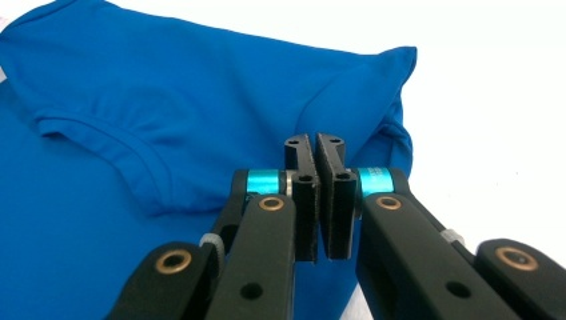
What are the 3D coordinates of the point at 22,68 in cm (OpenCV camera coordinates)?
(-20.6, -7.2, 22.8)

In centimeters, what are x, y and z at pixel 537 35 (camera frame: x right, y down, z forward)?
(14.5, -7.1, 16.4)

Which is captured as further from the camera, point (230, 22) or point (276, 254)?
point (230, 22)

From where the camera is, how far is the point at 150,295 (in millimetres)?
49

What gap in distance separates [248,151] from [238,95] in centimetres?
4.1

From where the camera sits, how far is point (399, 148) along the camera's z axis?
0.416ft

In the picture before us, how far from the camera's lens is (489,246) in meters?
0.059

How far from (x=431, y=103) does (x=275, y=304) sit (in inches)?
5.76

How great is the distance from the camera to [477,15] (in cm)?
18.2

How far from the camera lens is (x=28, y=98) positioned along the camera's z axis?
0.216 metres

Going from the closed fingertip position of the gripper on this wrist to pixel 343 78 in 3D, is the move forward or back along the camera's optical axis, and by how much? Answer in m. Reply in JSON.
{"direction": "forward", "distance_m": 0.037}

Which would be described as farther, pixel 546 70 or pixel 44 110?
pixel 44 110

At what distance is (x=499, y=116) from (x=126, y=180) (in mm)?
200

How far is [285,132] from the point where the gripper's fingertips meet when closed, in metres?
0.046

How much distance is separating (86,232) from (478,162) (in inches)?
7.95

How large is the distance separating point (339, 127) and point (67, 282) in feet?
0.507

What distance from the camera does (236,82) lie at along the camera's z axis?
180 millimetres

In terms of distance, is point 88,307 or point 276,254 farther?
point 88,307

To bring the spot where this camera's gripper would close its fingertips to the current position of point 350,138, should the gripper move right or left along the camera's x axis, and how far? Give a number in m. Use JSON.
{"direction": "right", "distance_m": 0.021}

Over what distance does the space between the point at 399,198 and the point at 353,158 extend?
5.7 cm

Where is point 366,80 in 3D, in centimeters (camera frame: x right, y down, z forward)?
(4.1, -3.8, 14.1)

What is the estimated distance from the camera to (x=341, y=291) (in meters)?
0.097

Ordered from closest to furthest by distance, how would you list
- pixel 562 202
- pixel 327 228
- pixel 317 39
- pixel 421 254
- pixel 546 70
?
1. pixel 421 254
2. pixel 327 228
3. pixel 562 202
4. pixel 546 70
5. pixel 317 39

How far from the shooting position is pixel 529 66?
154 mm

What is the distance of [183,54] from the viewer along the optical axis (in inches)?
7.96

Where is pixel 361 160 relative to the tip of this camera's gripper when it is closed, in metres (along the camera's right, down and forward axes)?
(0.026, -0.006, 0.018)

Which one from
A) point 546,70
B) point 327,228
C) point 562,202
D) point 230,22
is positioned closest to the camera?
point 327,228
